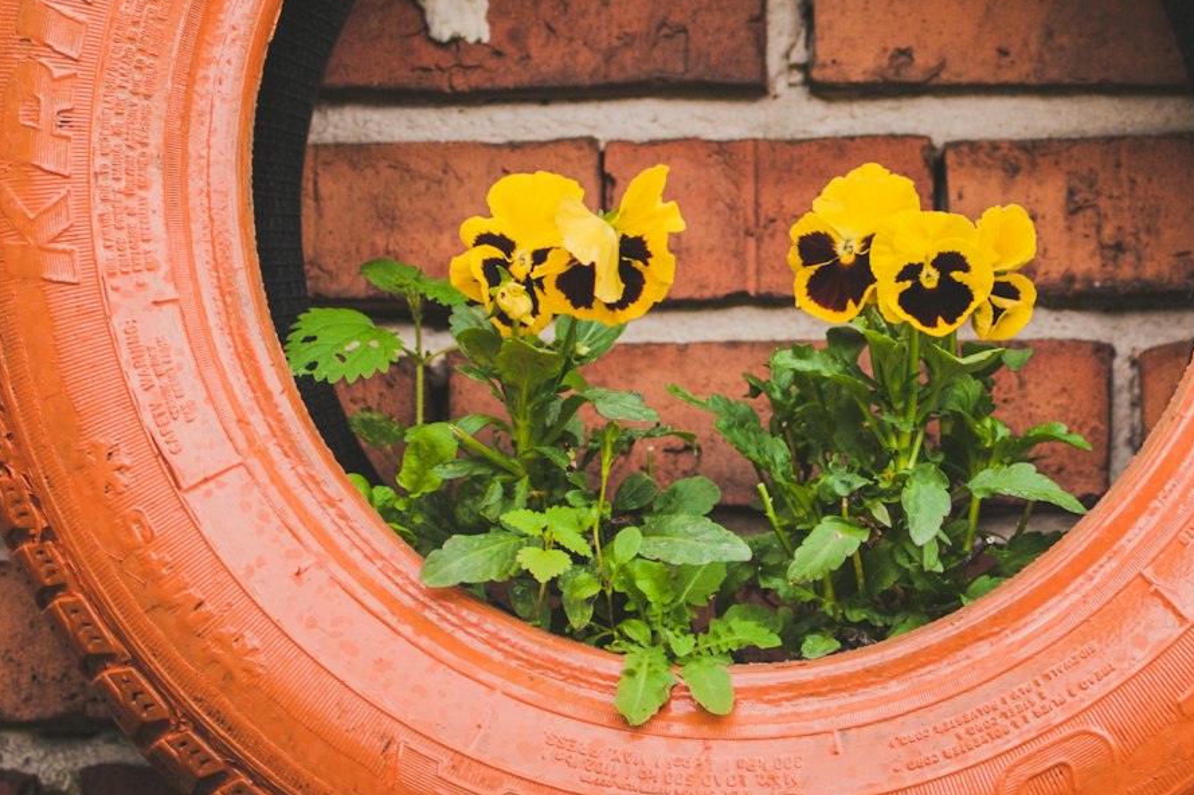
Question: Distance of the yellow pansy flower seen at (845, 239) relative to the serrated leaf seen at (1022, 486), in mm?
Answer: around 102 mm

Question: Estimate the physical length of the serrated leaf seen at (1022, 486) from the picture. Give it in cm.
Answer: around 3.7 cm

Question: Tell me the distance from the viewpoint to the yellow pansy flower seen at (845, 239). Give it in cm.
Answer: around 58.5 cm

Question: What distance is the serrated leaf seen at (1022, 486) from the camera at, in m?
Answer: around 0.600 m

